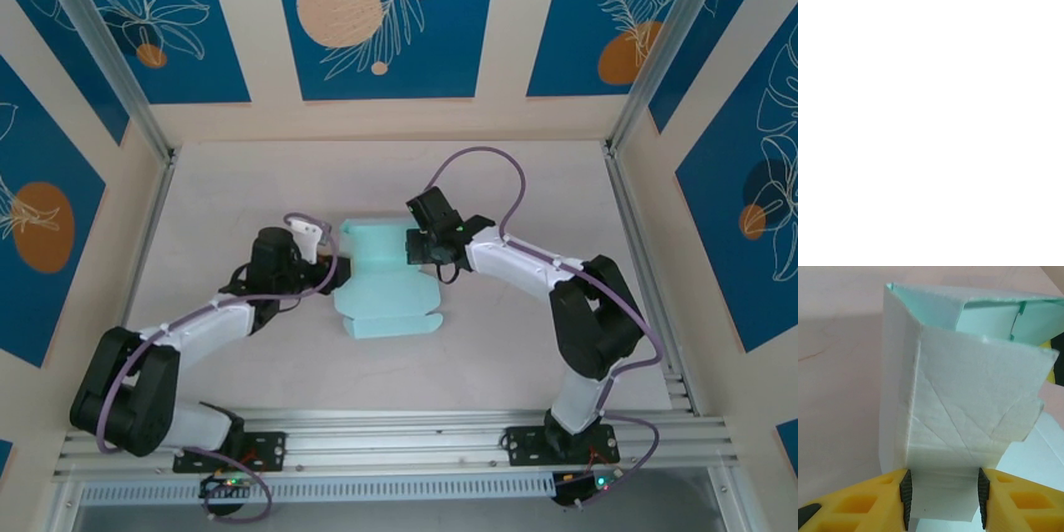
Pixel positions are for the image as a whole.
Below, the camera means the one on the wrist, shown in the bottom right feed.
i need the depth for the box at pixel (975, 393)
(in inches) Use a full sentence.
The camera sees the box at pixel (975, 393) at a depth of 2.9 inches.

Estimate depth: pixel (962, 280). (in inches) Tell me briefly.
Judging by eye, pixel (962, 280) is 15.8 inches from the camera.

How far would I have to move to get from pixel (902, 380) to the box at pixel (975, 393) in a straight line in inches? Use a full sentence.
The box at pixel (975, 393) lies at a distance from pixel (902, 380) of about 1.0 inches.

Pixel (927, 407) and pixel (801, 309): distance in inches? Use a full sentence.
Measured point to point, pixel (927, 407) and pixel (801, 309) are 9.4 inches apart.

Say the depth of pixel (1023, 524). (in inches) Tell me briefly.
The image puts pixel (1023, 524) at a depth of 2.1 inches.

